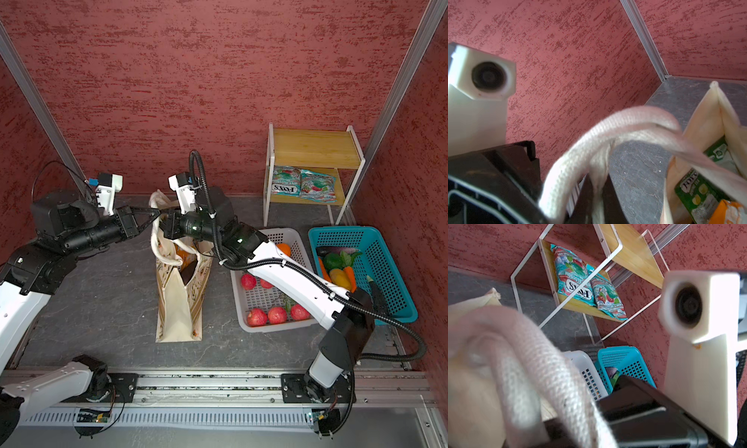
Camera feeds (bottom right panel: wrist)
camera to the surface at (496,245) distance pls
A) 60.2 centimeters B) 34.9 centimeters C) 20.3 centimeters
A
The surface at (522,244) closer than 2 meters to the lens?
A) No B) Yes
B
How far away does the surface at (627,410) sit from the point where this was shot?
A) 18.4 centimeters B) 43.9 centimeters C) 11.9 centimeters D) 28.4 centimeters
C
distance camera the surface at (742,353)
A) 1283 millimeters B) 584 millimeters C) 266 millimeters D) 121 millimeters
D
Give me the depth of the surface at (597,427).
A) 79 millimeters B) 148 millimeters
A
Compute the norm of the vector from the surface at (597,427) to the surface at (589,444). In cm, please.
0.6 centimeters
